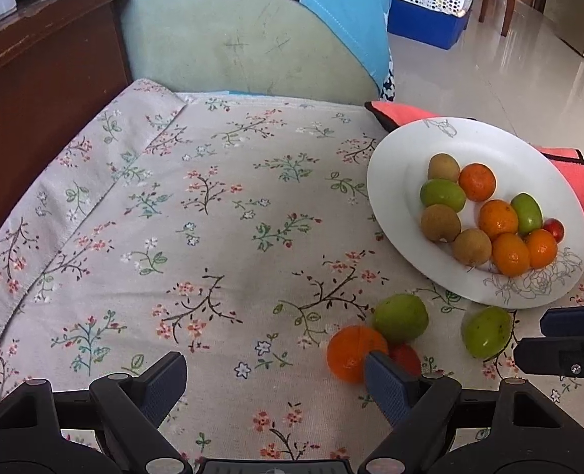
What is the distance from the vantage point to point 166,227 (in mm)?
278

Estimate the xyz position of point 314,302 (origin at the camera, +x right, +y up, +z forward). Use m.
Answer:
(0.015, -0.041, 0.234)

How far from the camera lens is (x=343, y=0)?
1.109ft

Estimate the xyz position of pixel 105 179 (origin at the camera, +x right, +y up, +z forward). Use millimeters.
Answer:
(-173, 57, 319)

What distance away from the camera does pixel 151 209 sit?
0.296 m

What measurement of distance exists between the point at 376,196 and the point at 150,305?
0.596ft

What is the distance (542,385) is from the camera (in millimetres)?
192

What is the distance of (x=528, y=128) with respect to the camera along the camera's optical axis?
106.7 centimetres

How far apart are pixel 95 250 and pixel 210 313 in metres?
0.115

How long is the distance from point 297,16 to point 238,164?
7.26 inches

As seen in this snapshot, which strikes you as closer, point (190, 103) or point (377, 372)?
point (377, 372)

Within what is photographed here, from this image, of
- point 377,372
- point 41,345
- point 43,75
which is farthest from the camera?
point 43,75

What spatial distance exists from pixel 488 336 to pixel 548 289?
81mm

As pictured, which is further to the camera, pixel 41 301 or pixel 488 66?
pixel 488 66

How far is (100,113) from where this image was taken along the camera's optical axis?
0.343 meters

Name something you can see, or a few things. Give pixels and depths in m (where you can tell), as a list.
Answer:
- red tomato [408, 356]
- white plate [387, 161]: 0.309 m
- green fruit [401, 318]: 0.202 m
- green cushion [246, 41]: 0.391 m

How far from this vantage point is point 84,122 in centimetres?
34.2

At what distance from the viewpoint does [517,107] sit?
3.831 feet
